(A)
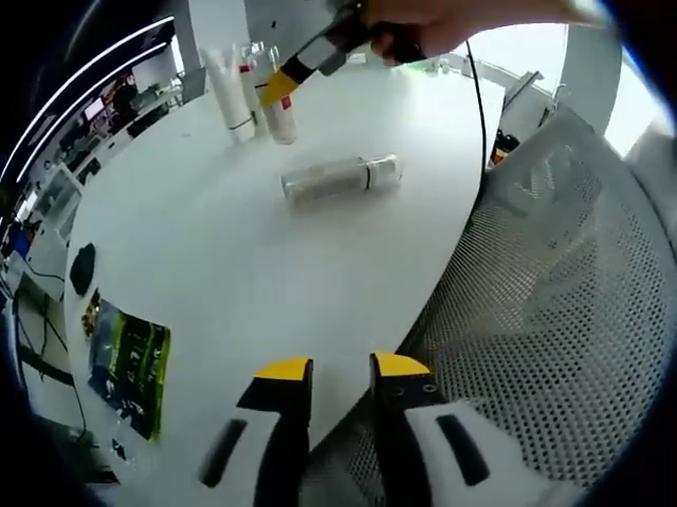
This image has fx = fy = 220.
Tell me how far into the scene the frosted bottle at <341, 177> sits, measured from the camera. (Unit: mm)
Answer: 204 mm
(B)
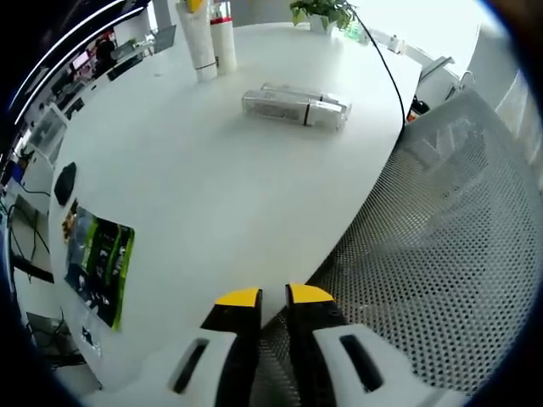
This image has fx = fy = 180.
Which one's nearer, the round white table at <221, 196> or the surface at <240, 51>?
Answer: The round white table at <221, 196>
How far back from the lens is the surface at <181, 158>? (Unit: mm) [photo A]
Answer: 316 mm
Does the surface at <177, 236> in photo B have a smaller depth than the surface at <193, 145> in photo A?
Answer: Yes
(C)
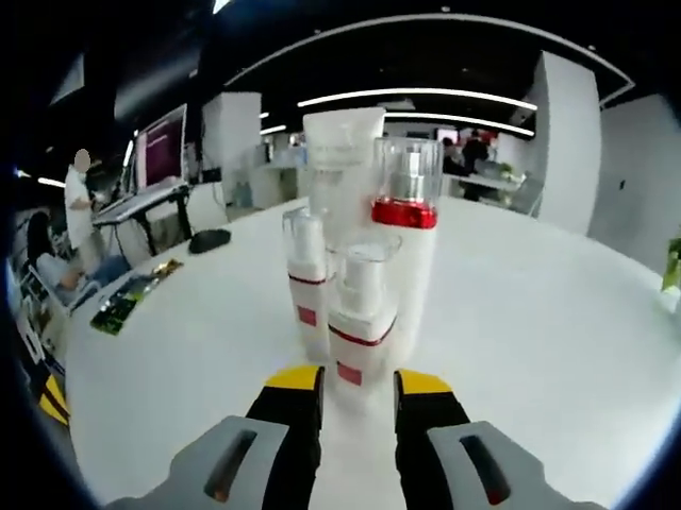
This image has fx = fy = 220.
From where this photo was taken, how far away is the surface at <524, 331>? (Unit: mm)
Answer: 197 mm
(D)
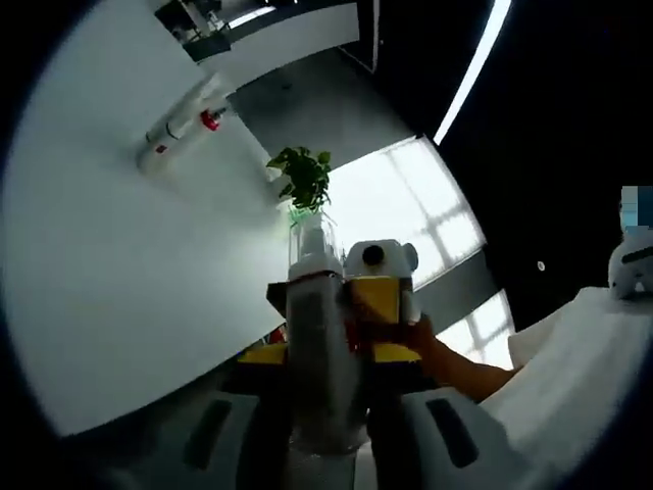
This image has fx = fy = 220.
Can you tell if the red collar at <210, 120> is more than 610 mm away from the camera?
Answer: No
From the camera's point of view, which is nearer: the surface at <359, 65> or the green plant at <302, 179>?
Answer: The green plant at <302, 179>
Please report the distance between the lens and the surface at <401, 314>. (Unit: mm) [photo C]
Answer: 143 mm
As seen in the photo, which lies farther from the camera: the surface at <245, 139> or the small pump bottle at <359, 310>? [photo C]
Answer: The surface at <245, 139>
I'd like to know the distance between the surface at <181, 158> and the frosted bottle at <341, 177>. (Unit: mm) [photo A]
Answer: 343 mm
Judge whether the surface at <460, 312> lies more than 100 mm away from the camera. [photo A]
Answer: Yes
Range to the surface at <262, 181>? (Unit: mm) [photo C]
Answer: 3134 mm
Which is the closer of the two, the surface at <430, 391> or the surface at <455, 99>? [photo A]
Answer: The surface at <430, 391>
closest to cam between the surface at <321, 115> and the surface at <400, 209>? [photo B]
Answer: The surface at <400, 209>
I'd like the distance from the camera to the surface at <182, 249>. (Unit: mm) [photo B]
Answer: 138 mm
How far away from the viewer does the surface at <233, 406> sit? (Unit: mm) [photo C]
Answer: 132 mm
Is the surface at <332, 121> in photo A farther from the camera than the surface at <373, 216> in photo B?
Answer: Yes
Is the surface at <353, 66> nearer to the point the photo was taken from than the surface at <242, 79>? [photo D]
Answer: No
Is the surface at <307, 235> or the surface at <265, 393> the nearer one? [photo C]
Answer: The surface at <265, 393>
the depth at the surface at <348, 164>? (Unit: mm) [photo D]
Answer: 2609 mm
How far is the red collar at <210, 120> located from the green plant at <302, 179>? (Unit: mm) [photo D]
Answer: 831 mm
